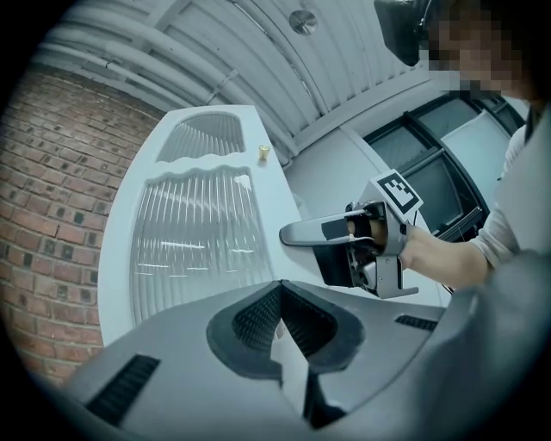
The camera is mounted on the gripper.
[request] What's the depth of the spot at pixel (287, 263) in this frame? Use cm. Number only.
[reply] 13.8
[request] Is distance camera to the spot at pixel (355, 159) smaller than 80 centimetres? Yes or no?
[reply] No.
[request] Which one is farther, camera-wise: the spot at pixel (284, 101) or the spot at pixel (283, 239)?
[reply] spot at pixel (284, 101)
